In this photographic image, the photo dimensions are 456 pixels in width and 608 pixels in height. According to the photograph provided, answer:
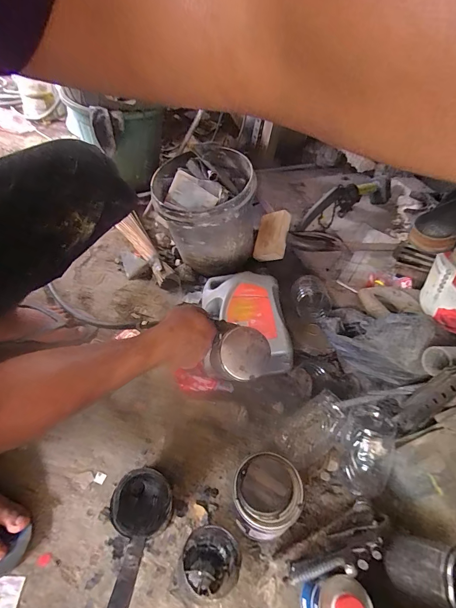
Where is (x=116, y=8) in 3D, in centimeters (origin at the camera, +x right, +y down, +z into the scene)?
(-5.1, -13.5, 14.8)

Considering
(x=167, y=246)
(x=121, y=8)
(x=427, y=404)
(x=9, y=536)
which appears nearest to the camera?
(x=121, y=8)

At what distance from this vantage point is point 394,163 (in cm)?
16.7

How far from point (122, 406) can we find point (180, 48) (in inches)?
25.75

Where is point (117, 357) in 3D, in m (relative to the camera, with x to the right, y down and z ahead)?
(-0.150, 0.073, 0.443)

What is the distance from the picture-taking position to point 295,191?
44.18 inches

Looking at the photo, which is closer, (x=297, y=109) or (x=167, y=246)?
(x=297, y=109)

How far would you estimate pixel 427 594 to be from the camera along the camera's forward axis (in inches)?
16.45

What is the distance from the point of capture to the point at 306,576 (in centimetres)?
47.0

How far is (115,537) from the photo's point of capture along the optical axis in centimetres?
54.4

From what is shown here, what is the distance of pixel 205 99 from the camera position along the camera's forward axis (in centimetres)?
17.7

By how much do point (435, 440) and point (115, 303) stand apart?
0.750 metres

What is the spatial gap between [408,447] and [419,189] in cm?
83.2

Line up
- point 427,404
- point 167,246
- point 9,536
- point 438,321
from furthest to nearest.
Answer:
point 167,246 → point 438,321 → point 427,404 → point 9,536

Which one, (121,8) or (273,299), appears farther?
(273,299)

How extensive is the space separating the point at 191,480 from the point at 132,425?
161 mm

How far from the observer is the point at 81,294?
0.865m

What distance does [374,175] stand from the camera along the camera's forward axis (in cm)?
112.3

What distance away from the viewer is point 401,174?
1.111 m

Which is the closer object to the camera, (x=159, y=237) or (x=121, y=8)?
(x=121, y=8)

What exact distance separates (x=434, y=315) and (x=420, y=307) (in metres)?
0.036

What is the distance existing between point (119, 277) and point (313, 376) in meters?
0.589

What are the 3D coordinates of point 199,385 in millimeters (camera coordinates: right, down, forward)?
(-64, 183, 732)
